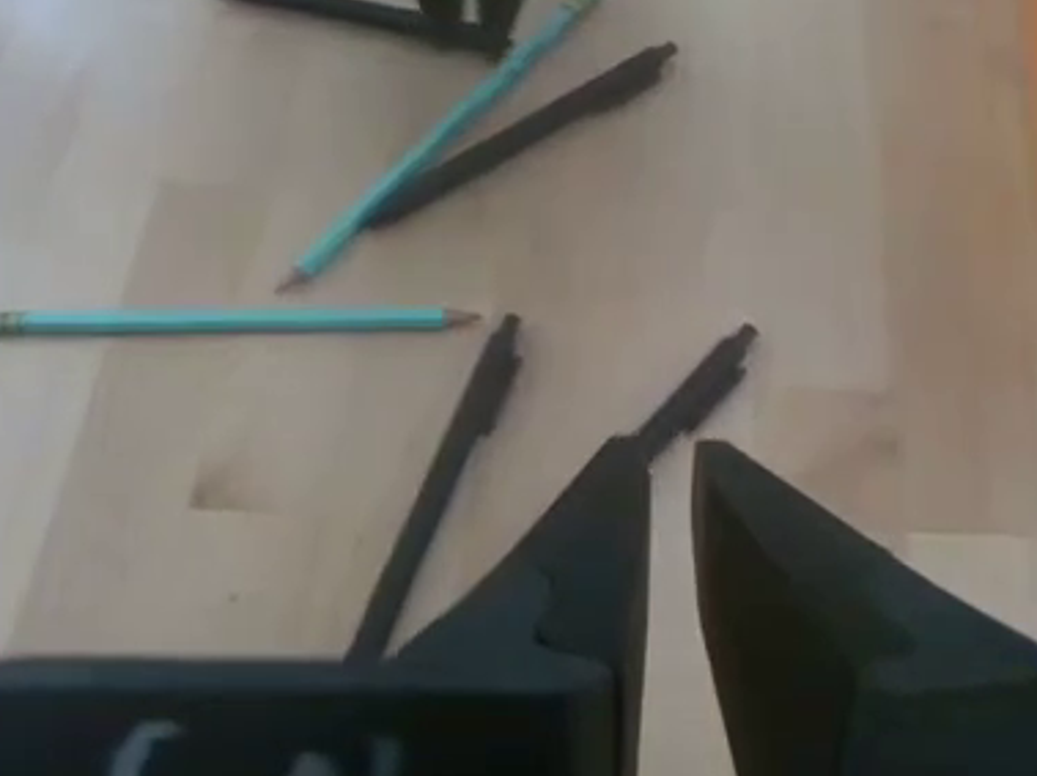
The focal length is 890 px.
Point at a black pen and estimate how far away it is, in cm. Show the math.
Position in the image: (632, 78)
Edge pixels: (365, 225), (670, 56)
Apparent span = √((670 - 365)² + (225 - 56)²) = 349 px
Real span ≈ 14.2 cm
Distance from the camera = focal length × real span / apparent span = 890 × 14.2 / 349 = 36.2 cm
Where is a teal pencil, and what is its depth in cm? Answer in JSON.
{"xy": [94, 322], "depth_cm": 32.5}
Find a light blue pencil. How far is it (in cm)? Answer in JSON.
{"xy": [528, 53], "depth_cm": 37.0}
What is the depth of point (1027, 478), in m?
0.289
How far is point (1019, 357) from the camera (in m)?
0.307
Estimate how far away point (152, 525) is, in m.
0.295
